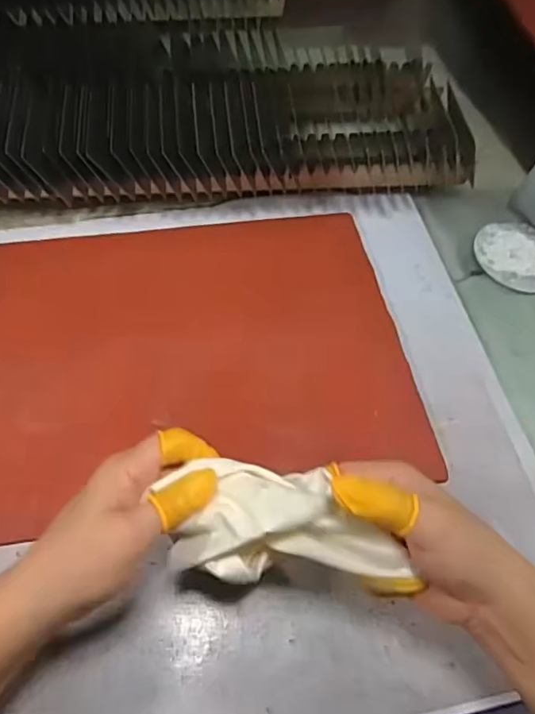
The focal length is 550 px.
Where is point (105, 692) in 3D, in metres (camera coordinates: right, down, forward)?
(-0.099, 0.203, 0.334)

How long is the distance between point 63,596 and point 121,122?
0.496 metres

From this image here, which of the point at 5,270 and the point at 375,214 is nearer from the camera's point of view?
the point at 5,270

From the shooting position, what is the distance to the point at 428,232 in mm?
550

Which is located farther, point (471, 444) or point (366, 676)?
point (471, 444)

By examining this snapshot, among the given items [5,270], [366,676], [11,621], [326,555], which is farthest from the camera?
[5,270]

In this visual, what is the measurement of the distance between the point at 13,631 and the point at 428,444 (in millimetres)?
305

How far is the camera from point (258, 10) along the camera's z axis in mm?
659

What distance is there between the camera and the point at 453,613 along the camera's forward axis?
0.978ft

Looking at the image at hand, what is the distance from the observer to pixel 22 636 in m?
0.245

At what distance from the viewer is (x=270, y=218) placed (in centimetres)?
53.6

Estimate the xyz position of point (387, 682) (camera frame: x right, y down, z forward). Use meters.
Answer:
(0.074, 0.203, 0.358)

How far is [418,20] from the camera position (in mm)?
801

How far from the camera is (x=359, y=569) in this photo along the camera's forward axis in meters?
0.295

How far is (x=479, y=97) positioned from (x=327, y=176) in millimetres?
289

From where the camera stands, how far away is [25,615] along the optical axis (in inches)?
9.59

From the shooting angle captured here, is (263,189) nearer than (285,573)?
No

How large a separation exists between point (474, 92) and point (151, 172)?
0.475 meters

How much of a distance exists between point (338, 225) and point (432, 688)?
0.379 m

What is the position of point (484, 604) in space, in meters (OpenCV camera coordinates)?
(0.108, 0.123, 0.288)

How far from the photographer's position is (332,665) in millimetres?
359

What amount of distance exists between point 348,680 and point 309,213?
394 mm

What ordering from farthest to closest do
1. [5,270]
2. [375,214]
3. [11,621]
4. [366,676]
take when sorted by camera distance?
[375,214]
[5,270]
[366,676]
[11,621]
